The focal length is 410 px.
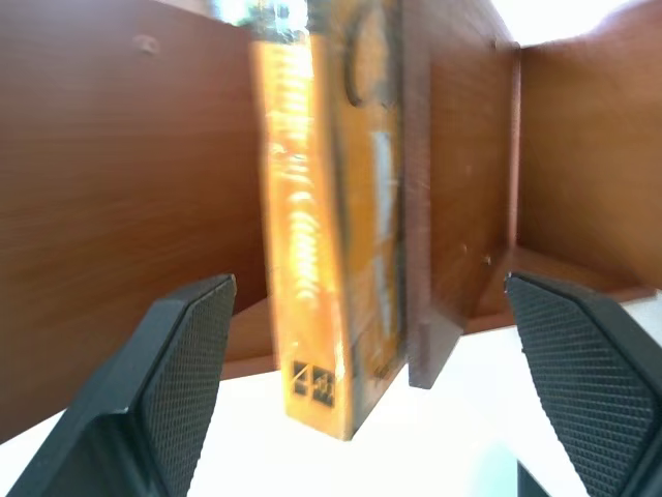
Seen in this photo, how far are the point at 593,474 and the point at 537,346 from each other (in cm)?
2.7

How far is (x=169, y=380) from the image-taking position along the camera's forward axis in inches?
2.63

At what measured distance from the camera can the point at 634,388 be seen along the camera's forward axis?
0.063 m

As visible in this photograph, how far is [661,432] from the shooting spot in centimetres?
6.0

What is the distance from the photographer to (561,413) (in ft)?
0.277

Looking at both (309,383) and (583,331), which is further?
(309,383)

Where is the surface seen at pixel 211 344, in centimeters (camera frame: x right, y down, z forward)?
(-2.6, 2.0, 8.8)

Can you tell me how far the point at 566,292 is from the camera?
0.083 metres

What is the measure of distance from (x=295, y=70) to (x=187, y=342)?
0.081m

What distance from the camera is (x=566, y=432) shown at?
0.083 m

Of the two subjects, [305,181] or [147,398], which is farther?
[305,181]

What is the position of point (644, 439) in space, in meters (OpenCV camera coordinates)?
(0.048, 0.029, 0.062)

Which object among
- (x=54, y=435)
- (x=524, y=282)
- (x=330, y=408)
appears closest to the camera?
(x=54, y=435)

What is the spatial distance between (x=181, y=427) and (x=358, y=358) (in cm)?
7.2

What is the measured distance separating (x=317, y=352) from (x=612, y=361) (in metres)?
0.084

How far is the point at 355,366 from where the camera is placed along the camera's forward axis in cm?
13.4

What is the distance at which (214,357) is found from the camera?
90 mm

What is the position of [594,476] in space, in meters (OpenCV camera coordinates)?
(0.049, 0.042, 0.074)

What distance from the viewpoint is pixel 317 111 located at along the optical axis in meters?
0.116

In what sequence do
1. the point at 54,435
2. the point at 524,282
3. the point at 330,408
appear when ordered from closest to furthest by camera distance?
the point at 54,435 < the point at 524,282 < the point at 330,408

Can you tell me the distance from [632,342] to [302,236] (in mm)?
85

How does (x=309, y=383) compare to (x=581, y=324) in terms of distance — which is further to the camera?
(x=309, y=383)

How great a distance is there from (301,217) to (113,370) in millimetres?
71
